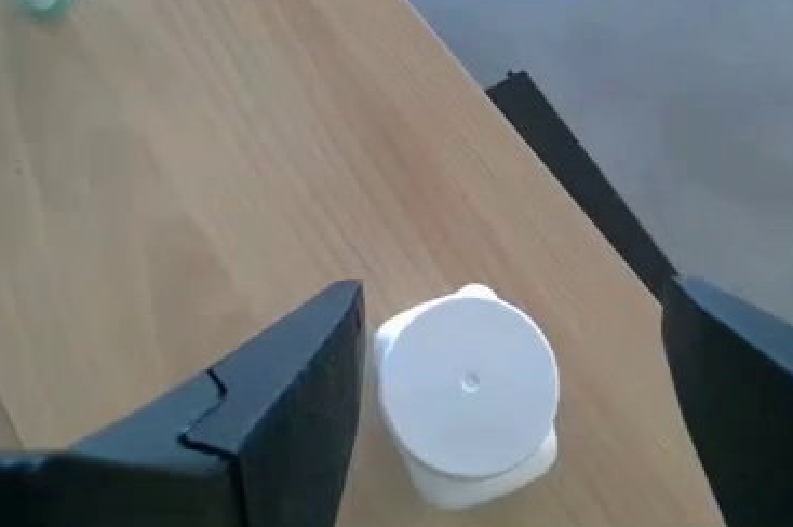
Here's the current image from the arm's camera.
Input: How much is the width of the white bottle @ (x=461, y=348), in inches? Reply in plain English.
Output: Roughly 1.5 in.
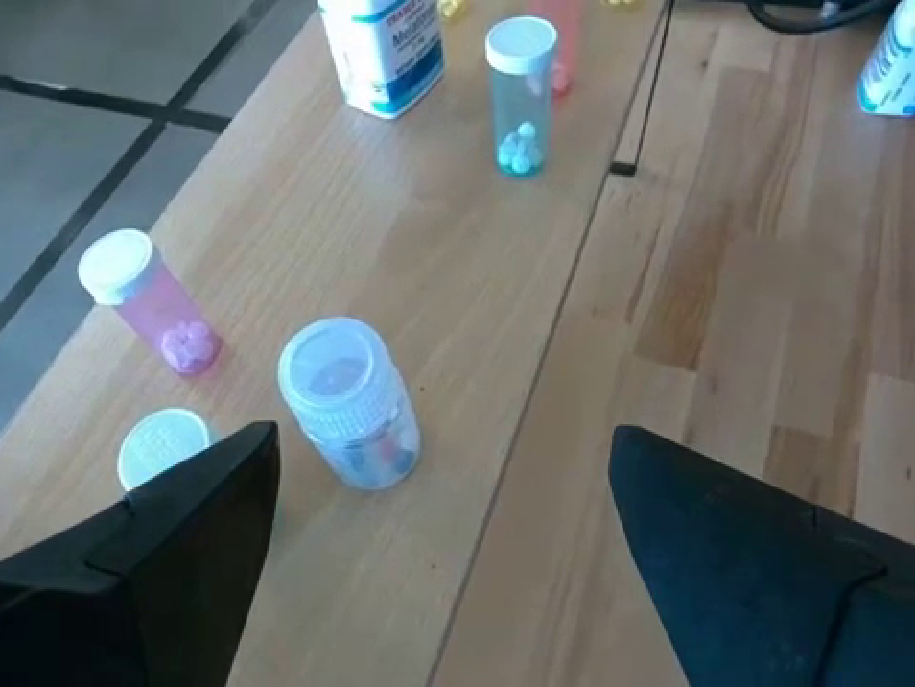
Input: How much is the width of the pink bottle @ (x=125, y=277), in inches? Reply in plain English.
Output: Roughly 0.8 in.
